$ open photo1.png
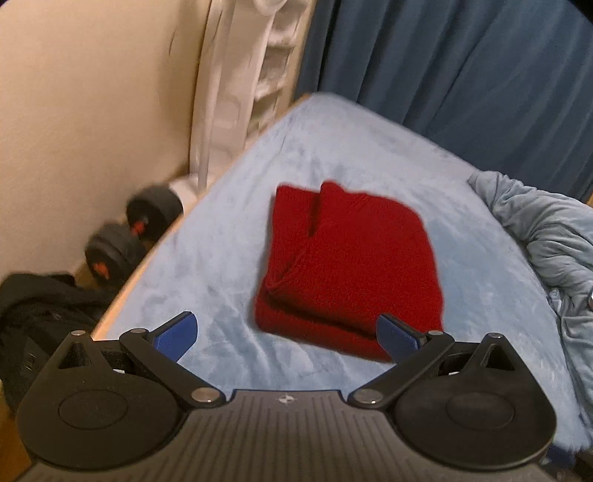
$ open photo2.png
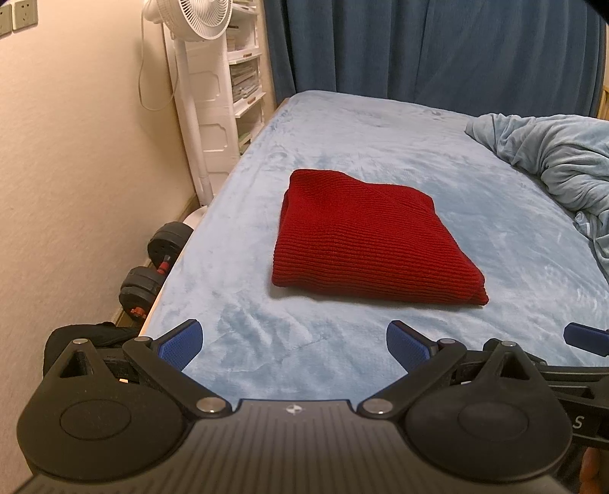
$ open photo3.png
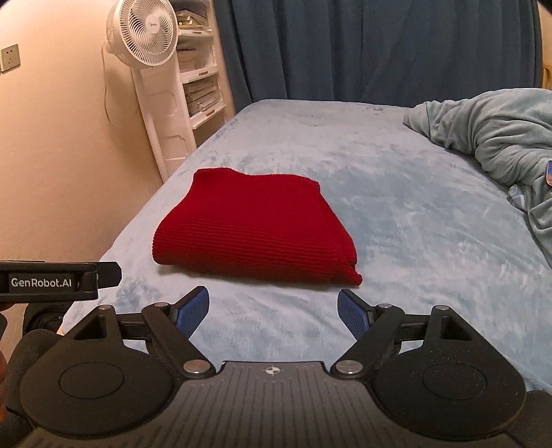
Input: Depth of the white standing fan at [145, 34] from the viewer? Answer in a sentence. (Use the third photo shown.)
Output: The depth is 0.600 m.
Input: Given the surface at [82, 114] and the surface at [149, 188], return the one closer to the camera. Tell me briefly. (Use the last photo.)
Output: The surface at [82, 114], it seems.
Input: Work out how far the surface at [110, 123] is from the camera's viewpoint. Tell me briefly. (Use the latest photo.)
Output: About 0.875 m.
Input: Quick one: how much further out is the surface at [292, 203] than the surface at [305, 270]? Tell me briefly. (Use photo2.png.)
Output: Roughly 0.081 m farther from the camera.
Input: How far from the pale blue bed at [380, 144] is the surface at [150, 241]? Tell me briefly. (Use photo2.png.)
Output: approx 0.859 m
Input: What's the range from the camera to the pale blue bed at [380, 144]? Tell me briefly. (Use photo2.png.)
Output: Close to 0.812 m.
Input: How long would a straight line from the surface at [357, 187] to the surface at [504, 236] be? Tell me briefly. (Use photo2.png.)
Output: Approximately 0.364 m.
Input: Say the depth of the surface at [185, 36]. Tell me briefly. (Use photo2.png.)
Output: 0.568 m or so.
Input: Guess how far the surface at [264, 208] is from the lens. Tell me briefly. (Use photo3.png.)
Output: Roughly 0.410 m.
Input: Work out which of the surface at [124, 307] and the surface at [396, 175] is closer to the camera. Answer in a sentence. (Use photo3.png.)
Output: I'd say the surface at [124, 307].
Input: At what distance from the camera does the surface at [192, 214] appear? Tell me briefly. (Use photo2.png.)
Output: Estimated at 1.249 m.
